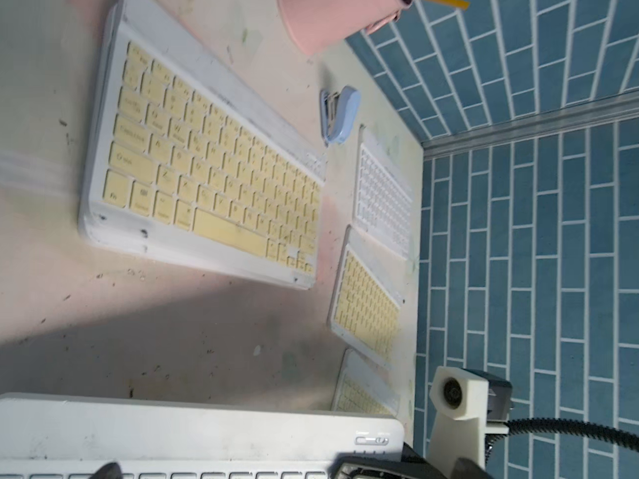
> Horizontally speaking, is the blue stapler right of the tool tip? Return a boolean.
true
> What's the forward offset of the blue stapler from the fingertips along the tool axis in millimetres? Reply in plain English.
The approach-axis offset between the TCP and the blue stapler is 386 mm.
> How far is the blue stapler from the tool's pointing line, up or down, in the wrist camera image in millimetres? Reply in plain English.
The vertical component of the blue stapler's offset from the gripper axis, in the wrist image, is 80 mm up.
